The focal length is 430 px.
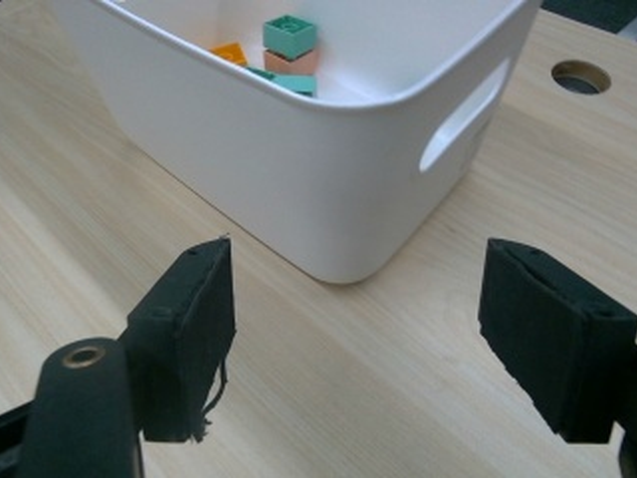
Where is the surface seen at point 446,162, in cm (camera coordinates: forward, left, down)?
(24.0, -7.2, -4.3)

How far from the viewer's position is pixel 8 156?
13.53 inches

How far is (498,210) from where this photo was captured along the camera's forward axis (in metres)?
0.301

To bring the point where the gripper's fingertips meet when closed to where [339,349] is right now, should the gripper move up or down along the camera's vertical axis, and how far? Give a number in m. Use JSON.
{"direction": "down", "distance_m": 0.055}

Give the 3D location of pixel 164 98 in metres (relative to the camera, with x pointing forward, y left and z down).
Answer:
(0.217, 0.078, -0.071)

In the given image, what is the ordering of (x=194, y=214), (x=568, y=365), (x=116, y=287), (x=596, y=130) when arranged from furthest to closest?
(x=596, y=130)
(x=194, y=214)
(x=116, y=287)
(x=568, y=365)

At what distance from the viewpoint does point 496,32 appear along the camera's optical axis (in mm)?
172

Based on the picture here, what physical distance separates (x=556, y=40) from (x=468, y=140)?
0.810 feet

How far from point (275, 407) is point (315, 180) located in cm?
12.9

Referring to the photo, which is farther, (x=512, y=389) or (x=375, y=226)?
(x=512, y=389)

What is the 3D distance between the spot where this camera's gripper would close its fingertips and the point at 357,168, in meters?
0.063

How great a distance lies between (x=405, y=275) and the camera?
0.273m

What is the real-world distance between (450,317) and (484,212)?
87 mm

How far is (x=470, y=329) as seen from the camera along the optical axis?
252 mm

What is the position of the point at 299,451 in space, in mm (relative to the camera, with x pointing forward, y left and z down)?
(219, 10, 108)

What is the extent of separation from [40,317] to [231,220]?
5.17 inches

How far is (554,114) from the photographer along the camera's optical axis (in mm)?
355

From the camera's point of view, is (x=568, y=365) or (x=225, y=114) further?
(x=225, y=114)

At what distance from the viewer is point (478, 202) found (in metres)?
0.305

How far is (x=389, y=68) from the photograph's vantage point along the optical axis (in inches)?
13.12

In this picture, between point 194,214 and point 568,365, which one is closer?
point 568,365

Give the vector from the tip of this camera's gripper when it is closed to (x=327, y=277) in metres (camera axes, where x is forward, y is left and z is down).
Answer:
(0.138, 0.004, 0.014)

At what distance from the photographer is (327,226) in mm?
202

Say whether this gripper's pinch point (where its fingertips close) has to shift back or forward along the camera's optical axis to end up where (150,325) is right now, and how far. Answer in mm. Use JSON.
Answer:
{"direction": "back", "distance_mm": 46}

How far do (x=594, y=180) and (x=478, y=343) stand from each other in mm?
165

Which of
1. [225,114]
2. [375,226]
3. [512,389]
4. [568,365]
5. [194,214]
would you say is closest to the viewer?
[568,365]

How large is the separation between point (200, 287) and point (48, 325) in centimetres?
23.7
